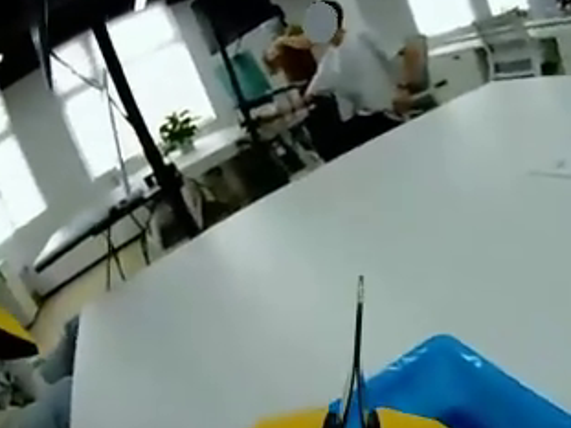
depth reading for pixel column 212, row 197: 2.8 metres
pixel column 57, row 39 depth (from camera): 3.4 metres
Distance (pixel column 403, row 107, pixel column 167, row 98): 2.9 metres
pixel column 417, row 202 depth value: 0.4 metres
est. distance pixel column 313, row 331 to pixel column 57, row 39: 4.4 metres
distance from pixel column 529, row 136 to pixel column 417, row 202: 0.2 metres
